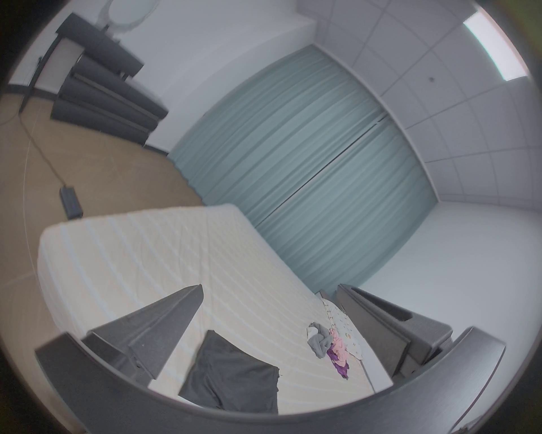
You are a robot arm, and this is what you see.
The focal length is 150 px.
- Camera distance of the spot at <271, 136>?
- It's 165 centimetres away.
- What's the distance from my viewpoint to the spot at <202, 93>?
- The camera is 134 centimetres from the spot at <202, 93>.
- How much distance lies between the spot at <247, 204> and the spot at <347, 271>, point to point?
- roughly 164 centimetres
